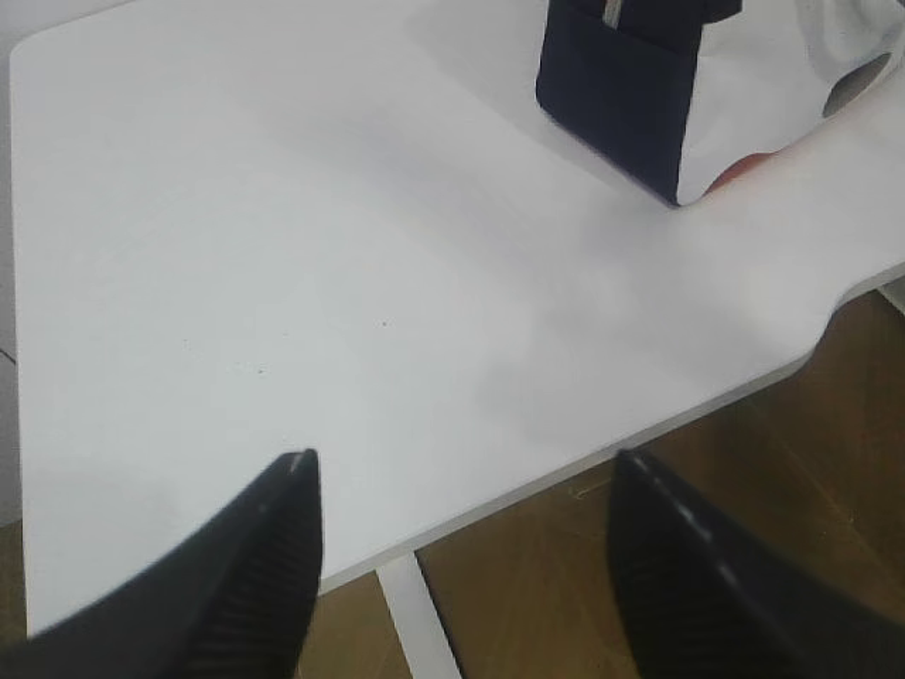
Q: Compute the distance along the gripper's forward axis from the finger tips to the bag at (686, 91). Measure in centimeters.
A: 29 centimeters
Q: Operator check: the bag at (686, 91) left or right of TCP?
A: Right
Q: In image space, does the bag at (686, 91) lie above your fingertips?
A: Yes
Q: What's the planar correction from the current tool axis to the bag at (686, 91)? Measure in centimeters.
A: Right by 12 centimeters, up by 5 centimeters
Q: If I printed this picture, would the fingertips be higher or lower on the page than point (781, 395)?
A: Lower
